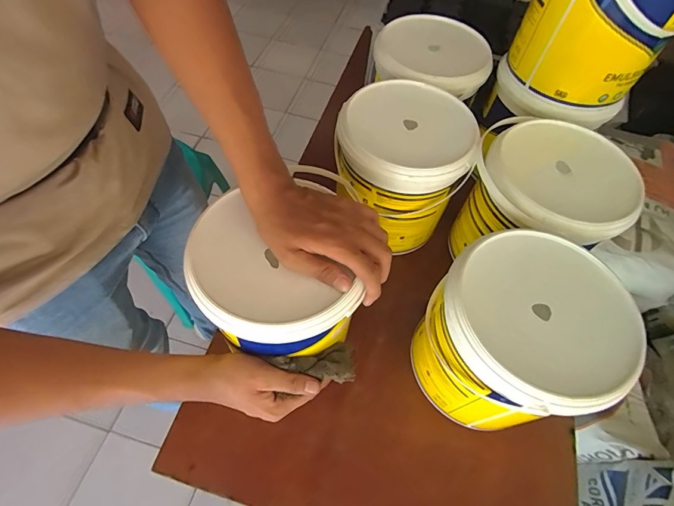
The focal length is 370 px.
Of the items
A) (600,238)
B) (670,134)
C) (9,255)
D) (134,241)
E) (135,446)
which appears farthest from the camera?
(670,134)

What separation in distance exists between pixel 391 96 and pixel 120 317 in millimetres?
474

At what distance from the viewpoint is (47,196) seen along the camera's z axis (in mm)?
342

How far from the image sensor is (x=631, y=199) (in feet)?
1.42

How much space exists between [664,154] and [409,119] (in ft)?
3.38

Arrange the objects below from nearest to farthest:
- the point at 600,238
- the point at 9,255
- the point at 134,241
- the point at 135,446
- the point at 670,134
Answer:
1. the point at 9,255
2. the point at 600,238
3. the point at 134,241
4. the point at 135,446
5. the point at 670,134

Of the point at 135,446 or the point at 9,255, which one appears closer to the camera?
the point at 9,255

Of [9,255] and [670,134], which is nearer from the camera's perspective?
[9,255]

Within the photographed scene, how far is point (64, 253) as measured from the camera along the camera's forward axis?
38.2 cm

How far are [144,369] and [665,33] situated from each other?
0.68 meters

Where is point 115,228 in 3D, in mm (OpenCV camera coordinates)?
(-257, -28, 431)

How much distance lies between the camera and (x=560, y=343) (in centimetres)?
34.6

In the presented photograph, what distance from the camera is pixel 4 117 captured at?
9.27 inches

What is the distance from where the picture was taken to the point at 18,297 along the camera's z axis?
365mm

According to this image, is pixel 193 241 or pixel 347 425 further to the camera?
pixel 347 425

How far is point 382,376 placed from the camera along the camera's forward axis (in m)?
0.50

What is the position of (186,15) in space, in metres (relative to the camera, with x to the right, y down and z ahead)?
(-0.123, -0.194, 0.303)

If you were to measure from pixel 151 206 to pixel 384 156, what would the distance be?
32.3 centimetres

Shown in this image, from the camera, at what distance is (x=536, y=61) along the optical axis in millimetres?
498

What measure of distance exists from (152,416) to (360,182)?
1035 mm

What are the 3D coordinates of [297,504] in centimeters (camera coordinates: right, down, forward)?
(-4.4, 28.4, 41.9)

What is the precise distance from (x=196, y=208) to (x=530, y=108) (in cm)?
54.6

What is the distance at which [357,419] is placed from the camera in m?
0.48
